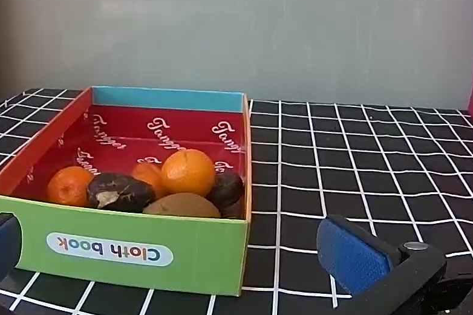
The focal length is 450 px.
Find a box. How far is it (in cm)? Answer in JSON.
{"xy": [109, 129], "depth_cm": 49.2}
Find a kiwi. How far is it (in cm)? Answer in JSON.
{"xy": [182, 203], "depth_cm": 27.9}
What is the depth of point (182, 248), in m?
0.251
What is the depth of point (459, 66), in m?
0.582
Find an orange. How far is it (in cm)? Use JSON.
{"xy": [189, 170], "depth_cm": 31.1}
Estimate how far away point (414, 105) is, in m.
0.615
